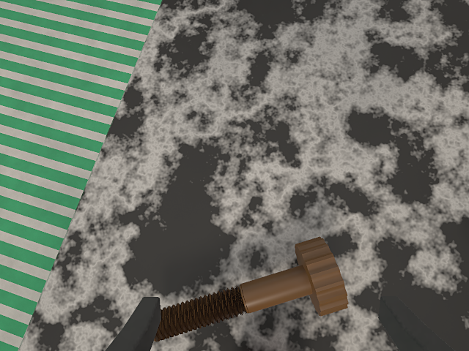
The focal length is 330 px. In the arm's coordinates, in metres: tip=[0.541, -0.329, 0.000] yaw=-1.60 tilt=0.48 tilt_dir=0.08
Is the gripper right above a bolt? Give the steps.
Bolt: pixel (264, 292)
Spot straight below the gripper: (266, 294)
Error right in the picture ≈ -0.001 m
Error up in the picture ≈ 0.001 m
Picture right, in the arm's axes = (cos(yaw), sin(yaw)) = (cos(-1.60), sin(-1.60)) = (-0.029, -1.000)
Picture up, in the arm's axes = (-sin(yaw), cos(yaw)) = (1.000, -0.029)
Move = error right × picture right + error up × picture up = -0.001 × (-0.029, -1.000) + 0.001 × (1.000, -0.029) = (0.001, 0.001) m
Target = tip + move = (0.541, -0.329) + (0.001, 0.001) = (0.542, -0.328) m
Length of the move = √(0.001² + 0.001²) = 0.001 m
Lined up (within 0.02 m)? 0.001 < 0.02, so yes
